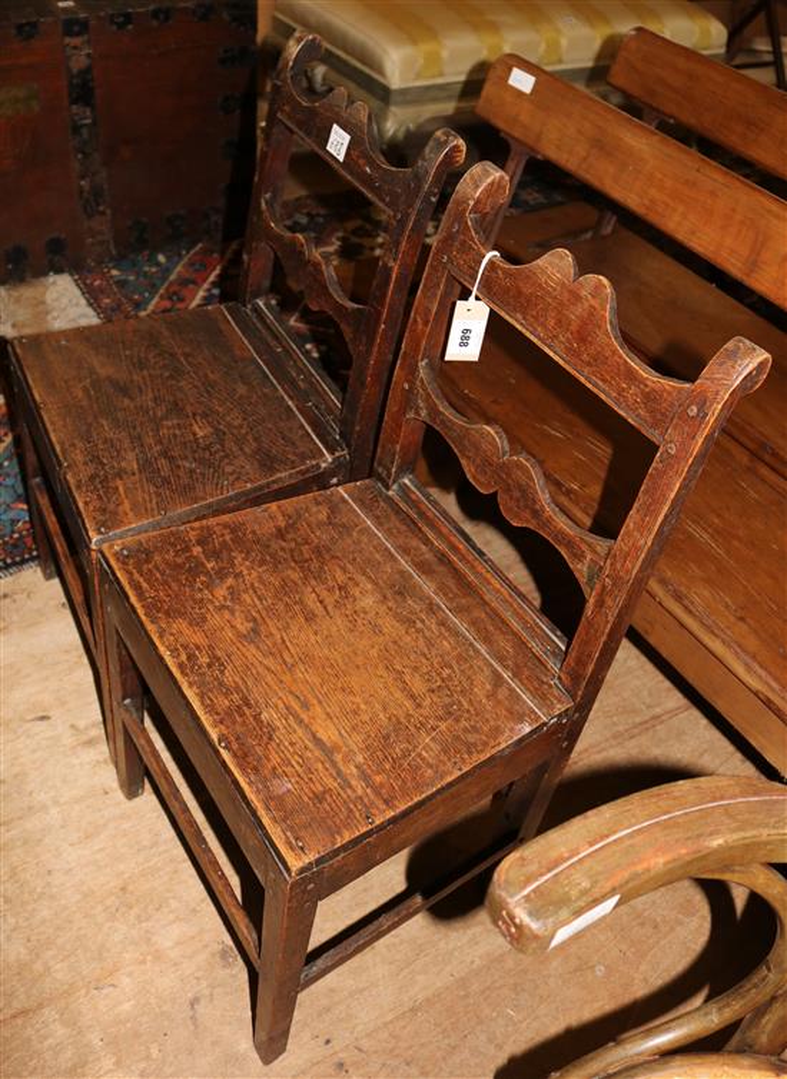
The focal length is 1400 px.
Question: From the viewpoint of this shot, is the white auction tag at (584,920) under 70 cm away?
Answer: no

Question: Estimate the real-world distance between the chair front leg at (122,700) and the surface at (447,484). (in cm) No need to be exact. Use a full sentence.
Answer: Between the chair front leg at (122,700) and the surface at (447,484), the distance is 84 cm.

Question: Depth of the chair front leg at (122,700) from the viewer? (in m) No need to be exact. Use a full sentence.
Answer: Seen from the camera, the chair front leg at (122,700) lies at a depth of 1.71 m.

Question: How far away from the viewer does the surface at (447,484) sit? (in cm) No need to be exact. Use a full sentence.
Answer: The surface at (447,484) appears at a camera distance of 237 cm.

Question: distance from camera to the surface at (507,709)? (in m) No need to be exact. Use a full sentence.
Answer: The surface at (507,709) has a depth from the camera of 1.47 m.

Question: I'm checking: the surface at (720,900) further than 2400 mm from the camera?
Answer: no

